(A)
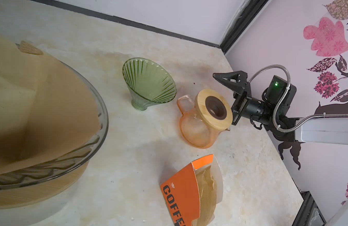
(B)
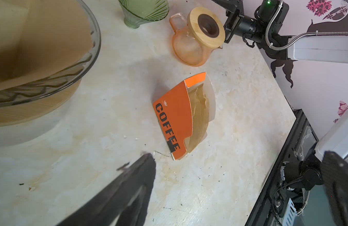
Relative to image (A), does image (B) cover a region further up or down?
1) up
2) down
2
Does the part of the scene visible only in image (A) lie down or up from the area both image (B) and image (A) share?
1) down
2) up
2
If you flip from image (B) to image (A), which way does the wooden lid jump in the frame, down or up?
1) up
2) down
2
